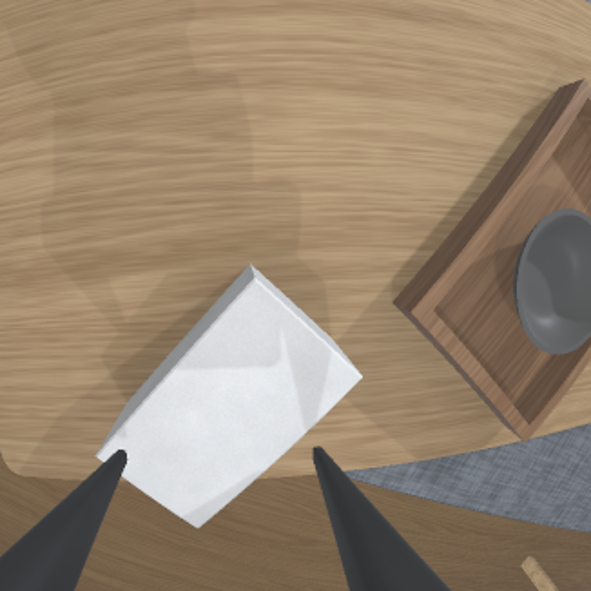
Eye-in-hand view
The gripper's remaining advance to be level with the box @ (229, 399) is 0.9 cm.
Ignoring sideways offset, the bowl @ (562, 281) is ahead of the fingertips along the gripper's axis by 5.4 cm.
The distance from the fingertips to the tray @ (484, 290) is 15.3 cm.
